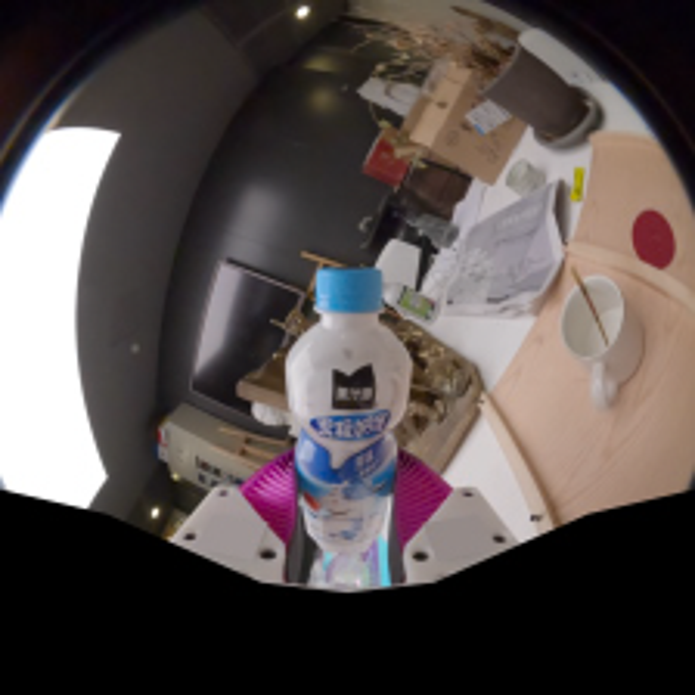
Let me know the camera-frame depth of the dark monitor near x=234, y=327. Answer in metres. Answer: 2.406
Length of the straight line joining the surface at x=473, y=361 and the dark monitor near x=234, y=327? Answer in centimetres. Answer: 235.2
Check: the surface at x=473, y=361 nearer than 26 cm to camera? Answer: no
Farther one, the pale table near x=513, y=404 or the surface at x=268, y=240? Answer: surface at x=268, y=240
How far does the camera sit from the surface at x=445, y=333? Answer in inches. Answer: 24.8
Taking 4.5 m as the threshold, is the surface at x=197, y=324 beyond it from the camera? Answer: no
